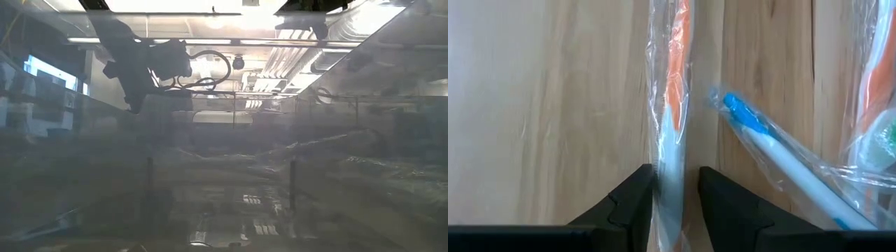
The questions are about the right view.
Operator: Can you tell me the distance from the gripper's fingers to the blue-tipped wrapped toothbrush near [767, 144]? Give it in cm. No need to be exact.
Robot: Something like 4 cm.
